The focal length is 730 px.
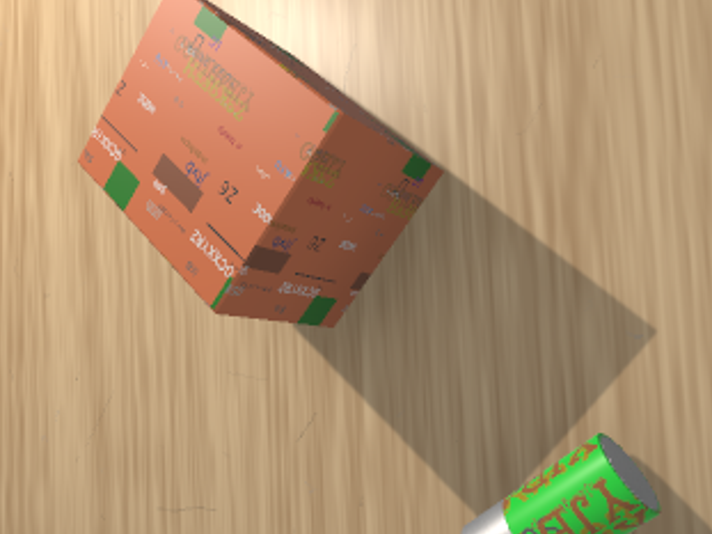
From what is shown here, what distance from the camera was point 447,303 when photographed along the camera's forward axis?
245 millimetres

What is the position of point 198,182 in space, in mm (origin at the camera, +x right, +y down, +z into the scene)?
(-47, -24, 222)

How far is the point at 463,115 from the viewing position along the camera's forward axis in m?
0.25

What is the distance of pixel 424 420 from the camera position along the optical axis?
0.24 metres

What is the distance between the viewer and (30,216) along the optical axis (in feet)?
1.21

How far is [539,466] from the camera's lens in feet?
0.72

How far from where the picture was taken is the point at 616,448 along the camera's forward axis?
202mm

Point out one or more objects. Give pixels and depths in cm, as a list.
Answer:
- battery [559, 519]: 19.0 cm
- box [250, 168]: 21.2 cm

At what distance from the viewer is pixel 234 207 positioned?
213 millimetres

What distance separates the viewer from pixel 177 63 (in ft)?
0.76
